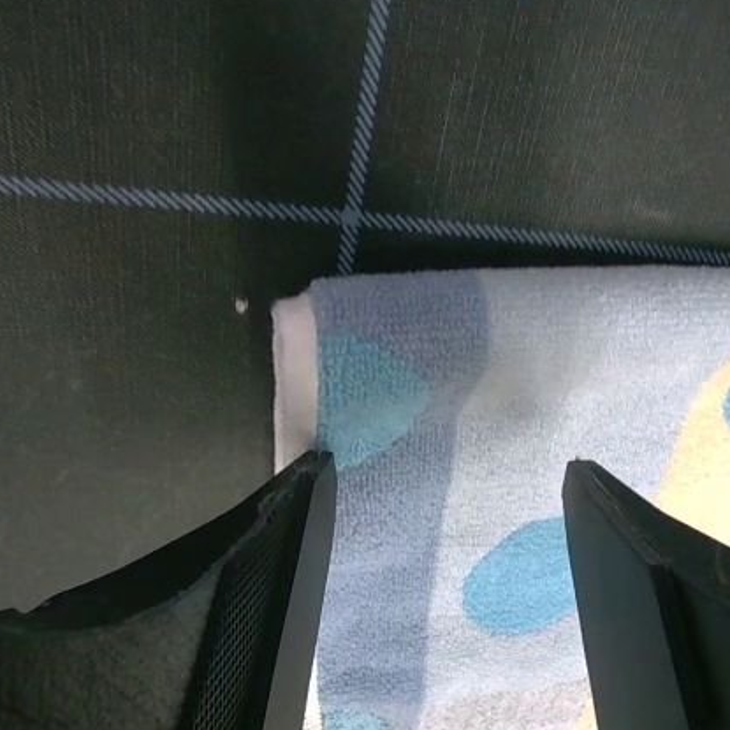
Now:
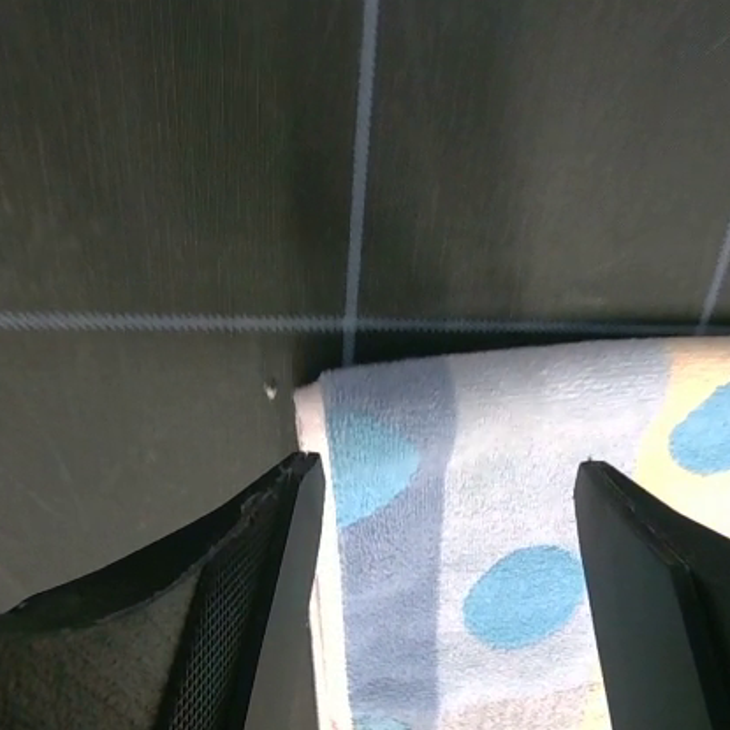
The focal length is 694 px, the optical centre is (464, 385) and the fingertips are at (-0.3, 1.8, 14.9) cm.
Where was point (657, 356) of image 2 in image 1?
out of view
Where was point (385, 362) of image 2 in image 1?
[398, 272]
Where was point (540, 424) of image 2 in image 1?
[587, 365]
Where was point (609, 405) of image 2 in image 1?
[674, 346]
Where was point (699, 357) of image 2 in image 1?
out of view
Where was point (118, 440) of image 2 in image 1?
[26, 358]
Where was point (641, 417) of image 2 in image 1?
[704, 365]
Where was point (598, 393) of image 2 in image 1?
[665, 330]
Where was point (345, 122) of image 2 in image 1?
out of view
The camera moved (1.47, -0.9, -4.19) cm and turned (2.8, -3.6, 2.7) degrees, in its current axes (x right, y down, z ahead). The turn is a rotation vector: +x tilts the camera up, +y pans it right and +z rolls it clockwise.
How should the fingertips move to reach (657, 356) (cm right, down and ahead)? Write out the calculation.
In image 1: out of view, so can't triangulate
Estimated depth ≈ 18.9 cm
Right of the camera = (x - centre x) × depth / focal length = (657 - 464) × 18.9 / 694 = 5.3 cm
Down from the camera = (y - centre y) × depth / focal length = (356 - 385) × 18.9 / 694 = -0.8 cm
From the fingertips = (right, down, depth) - fingertips = (5.3, -0.8, 18.9) - (-0.3, 1.8, 14.9) = (5.6, -2.6, 4.0) cm
Between the fingers? no
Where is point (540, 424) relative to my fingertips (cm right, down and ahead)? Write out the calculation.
In image 1: (587, 365)
Lens distortion: small
With the camera's turn undone = (587, 365) rotated by (-2.8, 3.6, -2.7) degrees = (632, 392)
Shift in x = 632 - 540 = 92 px
Pixels from centre = 632 - 464 = 168 px
Depth = (focal length × move right - pixels from centre × move ahead) / shift = (694 × 1.47 - 168 × (-4.19)) / 92 = (1020.18 - (-703.92)) / 92 = 1724.1 / 92 = 18.7 cm
Right of the camera = (x - centre x) × depth / focal length = (540 - 464) × 18.7 / 694 = 2.0 cm
Down from the camera = (y - centre y) × depth / focal length = (424 - 385) × 18.7 / 694 = 1.1 cm
From the fingertips = (right, down, depth) - fingertips = (2.0, 1.1, 18.7) - (-0.3, 1.8, 14.9) = (2.3, -0.7, 3.8) cm
Between the fingers? no
